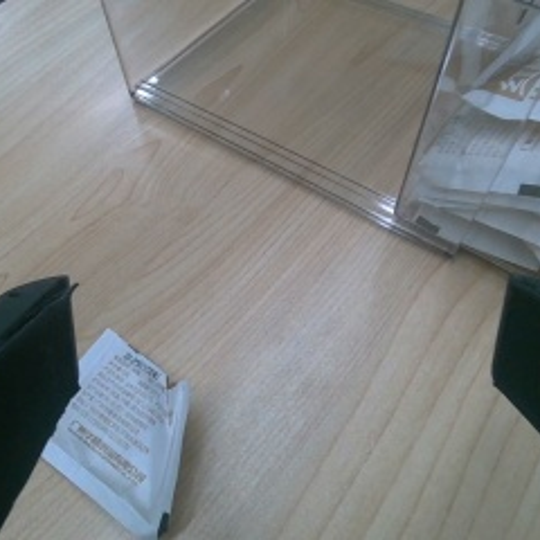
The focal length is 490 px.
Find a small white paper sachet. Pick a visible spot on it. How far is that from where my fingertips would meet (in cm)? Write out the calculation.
Where the fingertips would meet: at (273, 302), depth ≈ 11.4 cm
Small white paper sachet: at (113, 446), depth ≈ 16.4 cm
Ahead = object depth − fingertip depth = 16.4 − 11.4 = 5.0 cm
Right of the fingertips ≈ -4.9 cm
Down from the fingertips ≈ 5.2 cm
Straight-line distance = √(ahead² + right² + down²) = √(5.0² + (-4.9)² + 5.2²) = 8.7 cm
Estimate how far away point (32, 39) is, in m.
0.308
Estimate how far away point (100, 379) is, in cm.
18.0
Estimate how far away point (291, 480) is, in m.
0.161
